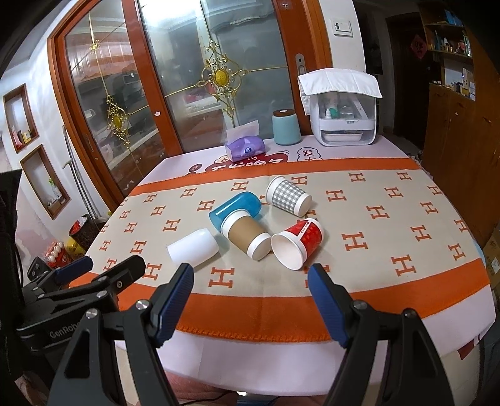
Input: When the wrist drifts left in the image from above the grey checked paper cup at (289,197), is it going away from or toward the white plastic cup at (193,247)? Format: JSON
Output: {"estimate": "toward"}
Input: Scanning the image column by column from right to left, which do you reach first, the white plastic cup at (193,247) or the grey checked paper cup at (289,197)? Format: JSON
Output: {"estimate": "the grey checked paper cup"}
